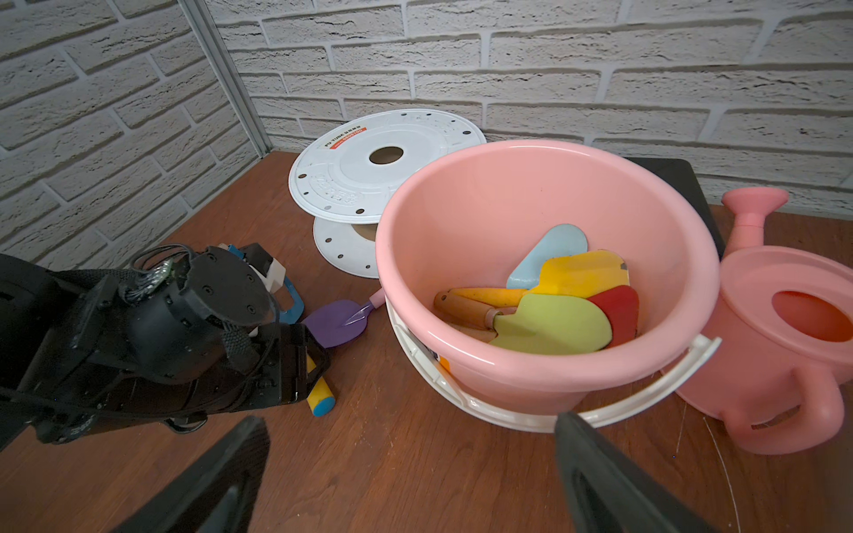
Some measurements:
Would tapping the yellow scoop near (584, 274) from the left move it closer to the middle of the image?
No
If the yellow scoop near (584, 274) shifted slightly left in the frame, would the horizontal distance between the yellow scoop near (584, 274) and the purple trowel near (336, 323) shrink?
Yes
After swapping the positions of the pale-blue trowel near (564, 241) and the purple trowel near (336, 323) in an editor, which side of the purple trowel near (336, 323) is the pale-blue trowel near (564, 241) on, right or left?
Left
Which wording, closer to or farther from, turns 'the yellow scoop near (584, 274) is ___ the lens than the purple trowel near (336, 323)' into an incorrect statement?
Farther from
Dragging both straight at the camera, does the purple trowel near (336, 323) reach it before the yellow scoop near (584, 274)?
No
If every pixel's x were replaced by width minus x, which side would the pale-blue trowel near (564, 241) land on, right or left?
Left
